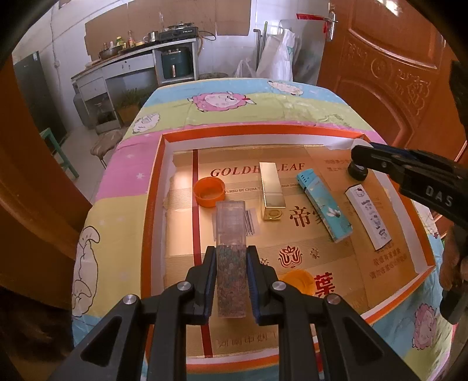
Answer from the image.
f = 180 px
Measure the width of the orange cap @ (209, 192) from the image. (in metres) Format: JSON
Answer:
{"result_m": 0.03}
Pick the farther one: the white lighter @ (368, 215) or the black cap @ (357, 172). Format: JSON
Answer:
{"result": "black cap"}
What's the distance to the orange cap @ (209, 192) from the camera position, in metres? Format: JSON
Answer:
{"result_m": 0.18}
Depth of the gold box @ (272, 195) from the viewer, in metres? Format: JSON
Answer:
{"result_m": 0.15}
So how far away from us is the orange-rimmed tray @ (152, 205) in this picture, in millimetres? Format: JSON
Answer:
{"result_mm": 146}
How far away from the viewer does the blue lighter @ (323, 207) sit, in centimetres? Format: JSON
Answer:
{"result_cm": 16}
